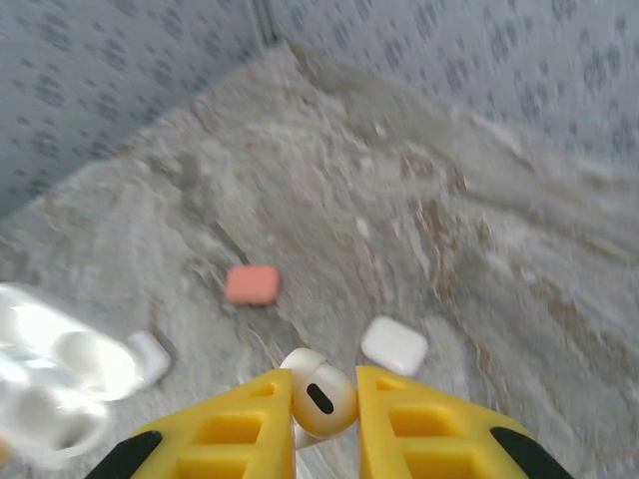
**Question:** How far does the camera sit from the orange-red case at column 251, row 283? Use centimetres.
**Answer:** 42.8 centimetres

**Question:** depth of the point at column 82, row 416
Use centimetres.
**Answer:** 12.6 centimetres

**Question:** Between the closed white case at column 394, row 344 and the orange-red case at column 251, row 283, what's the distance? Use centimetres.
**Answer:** 16.7 centimetres

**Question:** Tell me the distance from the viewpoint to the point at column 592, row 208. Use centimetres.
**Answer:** 44.1 centimetres

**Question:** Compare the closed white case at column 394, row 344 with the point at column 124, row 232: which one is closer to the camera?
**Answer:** The closed white case at column 394, row 344

